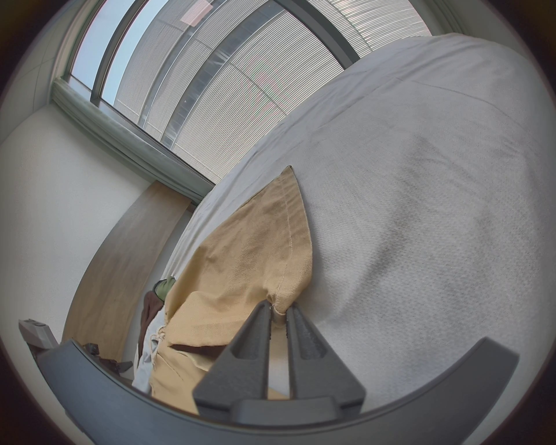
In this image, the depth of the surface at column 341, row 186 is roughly 13 cm.
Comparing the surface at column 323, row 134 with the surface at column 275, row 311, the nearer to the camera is the surface at column 275, row 311.
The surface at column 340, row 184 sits 14 cm from the camera.
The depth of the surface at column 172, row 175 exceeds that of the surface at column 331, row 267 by 95 cm.
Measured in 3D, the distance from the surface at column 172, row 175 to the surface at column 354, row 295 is 140 cm.
